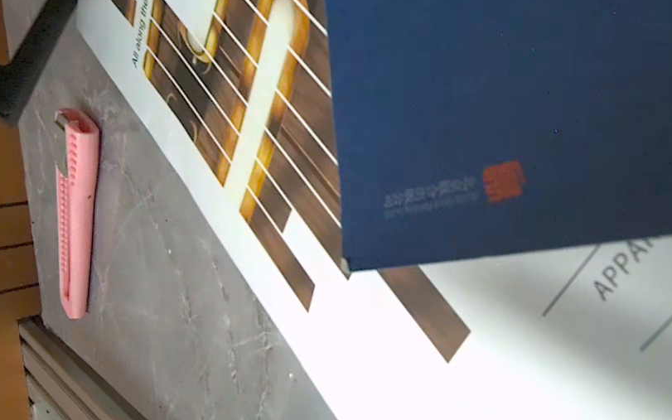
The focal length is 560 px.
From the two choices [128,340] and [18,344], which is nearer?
[128,340]

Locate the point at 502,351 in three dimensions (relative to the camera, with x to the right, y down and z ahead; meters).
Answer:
(0.048, 0.038, 0.152)

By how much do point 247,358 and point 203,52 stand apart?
12.6 centimetres

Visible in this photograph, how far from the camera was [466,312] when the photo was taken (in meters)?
0.16

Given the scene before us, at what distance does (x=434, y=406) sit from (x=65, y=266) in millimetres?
312

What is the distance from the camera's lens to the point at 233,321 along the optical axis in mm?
267

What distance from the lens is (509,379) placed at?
152 millimetres

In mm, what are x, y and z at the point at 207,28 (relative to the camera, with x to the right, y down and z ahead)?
(-50, -69, 242)

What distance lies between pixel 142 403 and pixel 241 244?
0.17m

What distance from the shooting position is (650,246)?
0.12 meters

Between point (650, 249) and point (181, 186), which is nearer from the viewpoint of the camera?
point (650, 249)

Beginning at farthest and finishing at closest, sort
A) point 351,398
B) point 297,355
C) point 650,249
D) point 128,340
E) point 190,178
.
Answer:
point 128,340 > point 190,178 > point 297,355 > point 351,398 > point 650,249

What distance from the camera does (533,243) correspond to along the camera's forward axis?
13.4 centimetres

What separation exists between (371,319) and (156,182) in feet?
0.52

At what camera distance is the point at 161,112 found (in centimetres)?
28.9

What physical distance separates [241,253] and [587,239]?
0.16 metres

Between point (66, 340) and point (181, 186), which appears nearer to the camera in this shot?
point (181, 186)

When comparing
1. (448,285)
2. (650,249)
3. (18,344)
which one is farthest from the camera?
(18,344)

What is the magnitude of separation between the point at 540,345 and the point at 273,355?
13.2cm

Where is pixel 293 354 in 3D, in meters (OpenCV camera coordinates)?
(-0.015, 0.055, 0.234)

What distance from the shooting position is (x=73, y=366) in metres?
0.49

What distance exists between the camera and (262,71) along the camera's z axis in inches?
8.54

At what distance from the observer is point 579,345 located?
0.13m
